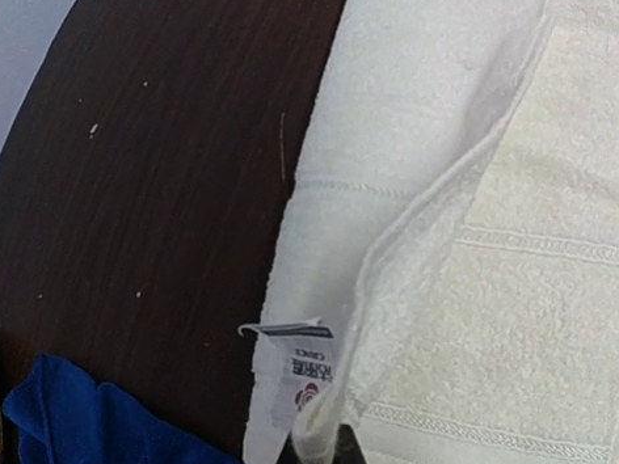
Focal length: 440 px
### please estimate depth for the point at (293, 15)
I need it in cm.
23.3 cm.

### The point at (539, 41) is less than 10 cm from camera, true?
Nope.

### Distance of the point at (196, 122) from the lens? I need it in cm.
24.4 cm.

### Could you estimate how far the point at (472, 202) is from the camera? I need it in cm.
16.3 cm.

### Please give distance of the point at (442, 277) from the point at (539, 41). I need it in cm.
11.3 cm.

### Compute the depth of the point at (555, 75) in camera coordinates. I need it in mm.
158 mm.

